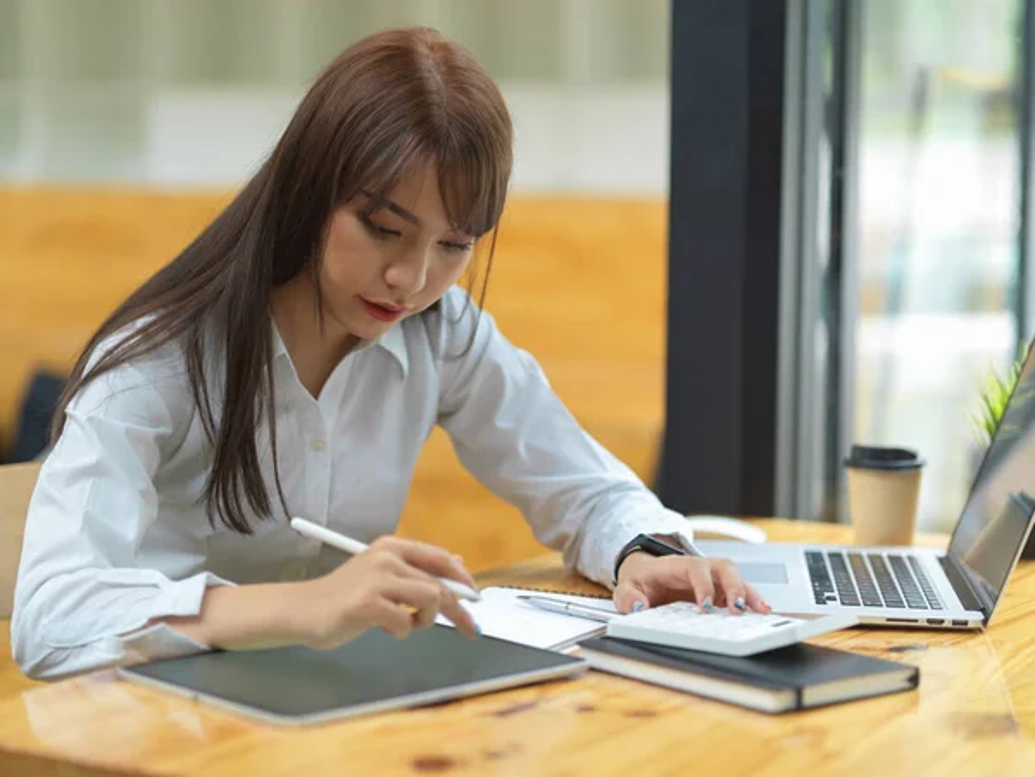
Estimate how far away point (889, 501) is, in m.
2.660
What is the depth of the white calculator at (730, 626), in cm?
205.0
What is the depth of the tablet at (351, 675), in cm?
199.5
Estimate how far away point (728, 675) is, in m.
1.995
